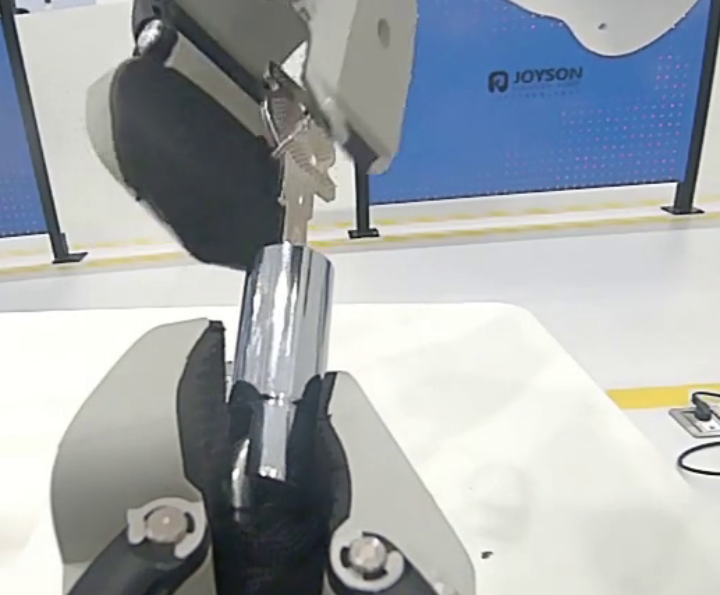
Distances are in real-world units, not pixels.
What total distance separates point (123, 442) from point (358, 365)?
437 mm

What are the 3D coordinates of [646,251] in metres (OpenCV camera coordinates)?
(1.147, -0.177, 2.880)

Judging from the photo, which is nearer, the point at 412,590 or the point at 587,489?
the point at 412,590

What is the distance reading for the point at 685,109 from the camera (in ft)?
10.436

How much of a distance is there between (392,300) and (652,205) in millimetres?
1667

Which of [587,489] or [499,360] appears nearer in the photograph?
[587,489]

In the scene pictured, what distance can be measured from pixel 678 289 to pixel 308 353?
8.522 ft

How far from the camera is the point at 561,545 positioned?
0.332 metres

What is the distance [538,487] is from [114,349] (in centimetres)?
36.0

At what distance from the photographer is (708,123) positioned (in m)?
3.403

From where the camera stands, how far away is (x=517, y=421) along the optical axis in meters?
0.453

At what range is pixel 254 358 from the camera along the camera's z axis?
126 millimetres

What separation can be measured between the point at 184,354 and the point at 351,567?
5.2cm

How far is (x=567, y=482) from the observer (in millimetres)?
385

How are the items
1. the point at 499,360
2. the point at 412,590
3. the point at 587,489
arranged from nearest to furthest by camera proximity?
1. the point at 412,590
2. the point at 587,489
3. the point at 499,360

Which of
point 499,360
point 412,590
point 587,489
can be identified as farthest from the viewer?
point 499,360

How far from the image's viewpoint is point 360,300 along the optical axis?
2444mm

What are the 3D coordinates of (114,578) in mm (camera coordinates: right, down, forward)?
(-31, 36, 78)

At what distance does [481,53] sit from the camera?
2946 millimetres

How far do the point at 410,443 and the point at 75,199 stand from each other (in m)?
3.035

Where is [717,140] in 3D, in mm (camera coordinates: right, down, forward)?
(1669, -727, 3434)

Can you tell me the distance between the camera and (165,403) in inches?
4.17
